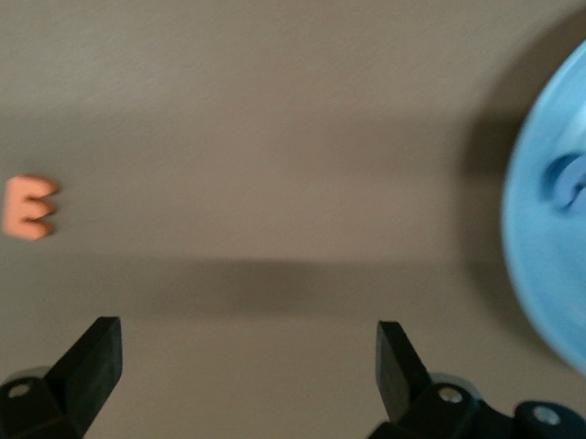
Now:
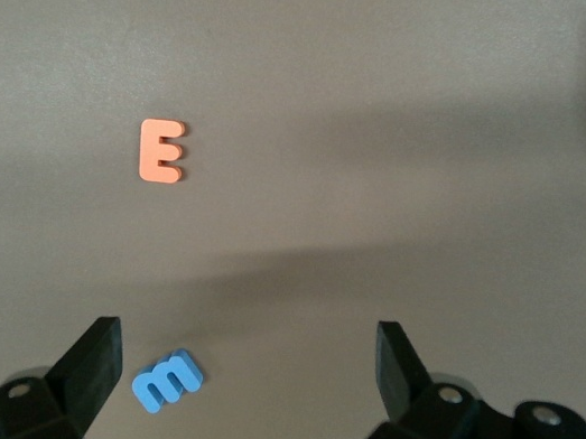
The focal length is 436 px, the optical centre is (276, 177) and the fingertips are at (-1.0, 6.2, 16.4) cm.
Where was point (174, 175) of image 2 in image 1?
[40, 230]
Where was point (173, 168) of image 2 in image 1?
[39, 224]
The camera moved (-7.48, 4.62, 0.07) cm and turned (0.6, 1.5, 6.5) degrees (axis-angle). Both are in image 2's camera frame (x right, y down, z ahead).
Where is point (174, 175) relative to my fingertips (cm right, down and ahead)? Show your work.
Match in image 1: (40, 230)
Lens distortion: small
Corrected for the turn = (40, 230) rotated by (-0.6, -1.5, -6.5) degrees = (33, 263)
Parallax in x = 33 - 174 = -141 px
Pixels from centre = 33 - 276 = -243 px
Depth = (focal length * move right - pixels from centre * move ahead) / parallax = (436 * (-7.48) - (-243) * 0.07) / (-141) = (-3261.28 - (-17.01)) / (-141) = -3244.27 / (-141) = 23.0 cm
Right of the camera = (x - centre x) * depth / focal length = (174 - 276) * 23.0 / 436 = -5.4 cm
Down from the camera = (y - centre y) * depth / focal length = (175 - 177) * 23.0 / 436 = -0.1 cm
From the fingertips = (right, down, depth) - fingertips = (-5.4, -0.1, 23.0) - (-1.0, 6.2, 16.4) = (-4.4, -6.3, 6.6) cm
Between the fingers? no
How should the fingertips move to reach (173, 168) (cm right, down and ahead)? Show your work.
Match in image 1: (39, 224)
Lens distortion: small
Corrected for the turn = (39, 224) rotated by (-0.6, -1.5, -6.5) degrees = (31, 257)
Parallax in x = 31 - 173 = -142 px
Pixels from centre = 31 - 276 = -245 px
Depth = (focal length * move right - pixels from centre * move ahead) / parallax = (436 * (-7.48) - (-245) * 0.07) / (-142) = (-3261.28 - (-17.15)) / (-142) = -3244.13 / (-142) = 22.8 cm
Right of the camera = (x - centre x) * depth / focal length = (173 - 276) * 22.8 / 436 = -5.4 cm
Down from the camera = (y - centre y) * depth / focal length = (168 - 177) * 22.8 / 436 = -0.5 cm
From the fingertips = (right, down, depth) - fingertips = (-5.4, -0.5, 22.8) - (-1.0, 6.2, 16.4) = (-4.4, -6.7, 6.4) cm
Between the fingers? no
